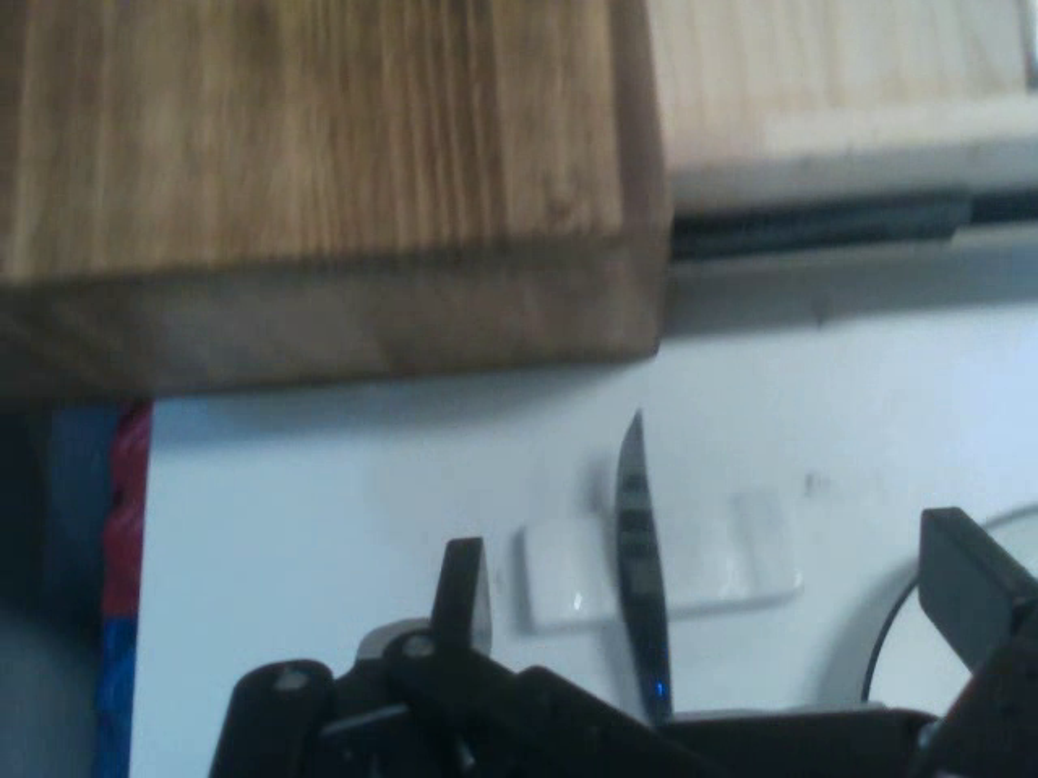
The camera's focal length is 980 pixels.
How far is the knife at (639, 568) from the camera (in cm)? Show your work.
Actual size ~ 1.6 cm
Endpoints: (617, 571), (660, 566)
Size in pixels = sqrt((660 - 617)**2 + (571 - 566)**2) = 43 px
Depth = focal length * actual size / size in pixels = 980 * 1.6 / 43 = 36.5 cm
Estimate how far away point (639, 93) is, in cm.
29.7
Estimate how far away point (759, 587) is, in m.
0.366
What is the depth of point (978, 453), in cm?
39.4
